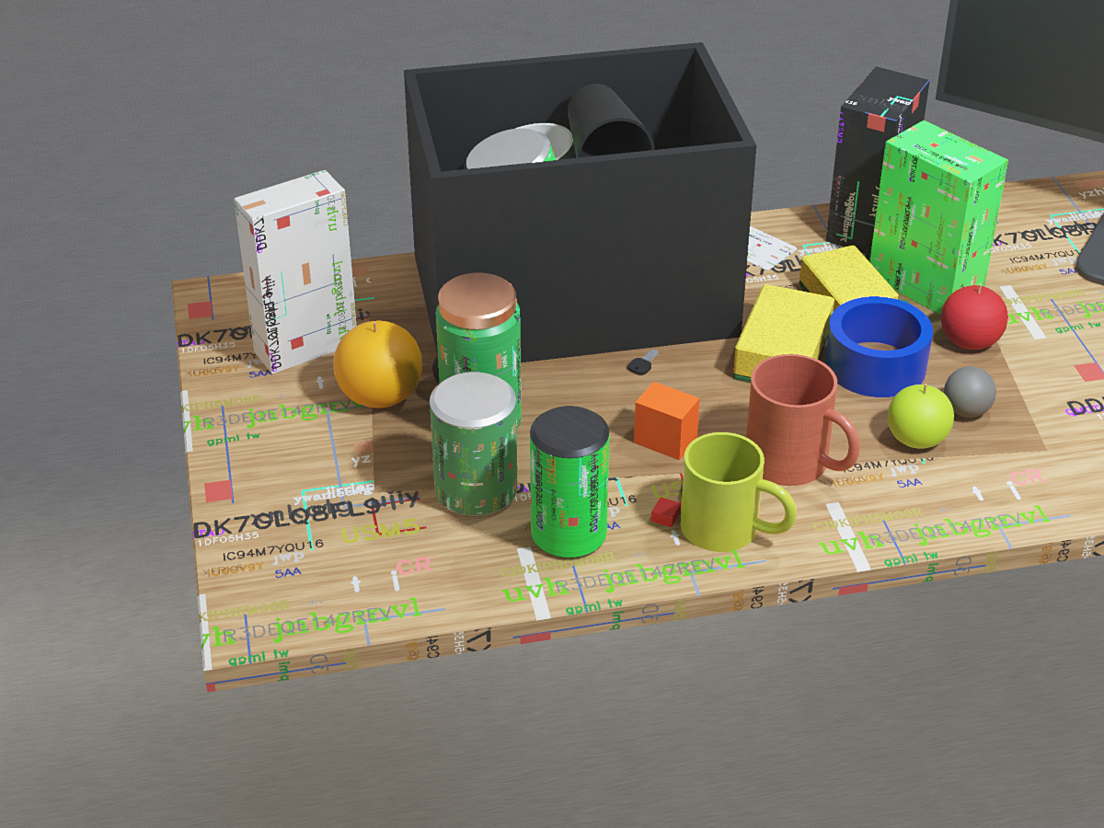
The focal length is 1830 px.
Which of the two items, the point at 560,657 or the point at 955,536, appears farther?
the point at 560,657

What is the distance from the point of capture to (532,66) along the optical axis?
1800 mm

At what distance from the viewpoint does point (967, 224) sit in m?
1.773

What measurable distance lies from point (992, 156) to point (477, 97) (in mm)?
505

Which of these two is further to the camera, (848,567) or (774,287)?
(774,287)

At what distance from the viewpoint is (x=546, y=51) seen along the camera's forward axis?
3.961 metres

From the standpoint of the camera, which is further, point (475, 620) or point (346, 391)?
point (346, 391)

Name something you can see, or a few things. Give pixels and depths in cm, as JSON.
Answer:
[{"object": "key", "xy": [642, 363], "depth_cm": 177.9}, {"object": "block", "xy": [666, 420], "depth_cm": 165.5}]

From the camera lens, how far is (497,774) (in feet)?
7.997

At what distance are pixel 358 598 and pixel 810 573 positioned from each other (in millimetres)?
384

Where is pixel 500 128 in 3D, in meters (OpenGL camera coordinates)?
(-0.051, 0.286, -1.837)

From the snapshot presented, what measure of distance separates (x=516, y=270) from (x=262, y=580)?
382 millimetres

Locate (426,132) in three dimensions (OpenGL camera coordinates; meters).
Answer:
(-0.116, 0.260, -1.696)

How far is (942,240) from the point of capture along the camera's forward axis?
5.898ft

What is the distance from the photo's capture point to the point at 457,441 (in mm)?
1559

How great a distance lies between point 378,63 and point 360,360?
7.729 ft

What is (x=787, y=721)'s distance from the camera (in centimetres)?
250.7

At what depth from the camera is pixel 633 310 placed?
177.2cm
